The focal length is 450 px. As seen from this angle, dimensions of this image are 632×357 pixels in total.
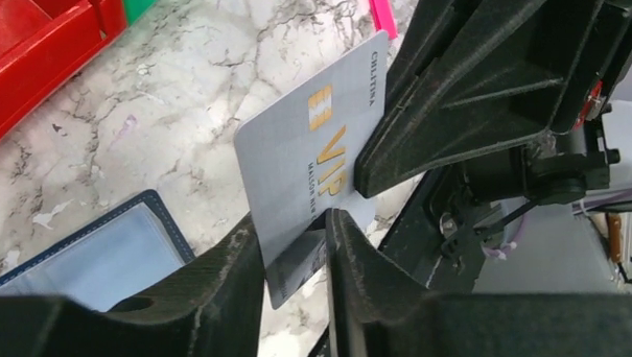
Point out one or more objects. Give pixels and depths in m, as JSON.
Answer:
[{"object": "silvery-grey card", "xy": [307, 141], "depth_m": 0.117}]

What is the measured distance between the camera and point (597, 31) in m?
0.143

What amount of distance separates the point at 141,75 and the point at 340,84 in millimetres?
189

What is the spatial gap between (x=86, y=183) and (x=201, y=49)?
0.116m

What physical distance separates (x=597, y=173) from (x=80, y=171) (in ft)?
1.297

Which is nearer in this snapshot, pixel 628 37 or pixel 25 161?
pixel 628 37

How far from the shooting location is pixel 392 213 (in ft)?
1.341

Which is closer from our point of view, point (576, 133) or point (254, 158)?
point (254, 158)

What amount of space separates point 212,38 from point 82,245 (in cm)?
15.9

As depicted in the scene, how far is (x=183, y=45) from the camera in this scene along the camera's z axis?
0.287 meters

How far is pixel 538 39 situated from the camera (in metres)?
0.150

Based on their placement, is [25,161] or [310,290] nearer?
[25,161]

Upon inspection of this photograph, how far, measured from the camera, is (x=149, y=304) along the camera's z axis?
0.072 meters

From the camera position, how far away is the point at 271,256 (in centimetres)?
13.6

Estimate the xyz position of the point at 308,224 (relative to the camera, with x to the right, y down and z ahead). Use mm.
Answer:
(-2, 14, 141)

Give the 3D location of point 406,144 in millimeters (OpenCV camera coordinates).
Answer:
(29, -11, 142)

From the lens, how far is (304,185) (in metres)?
0.126

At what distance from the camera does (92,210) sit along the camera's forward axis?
0.233m
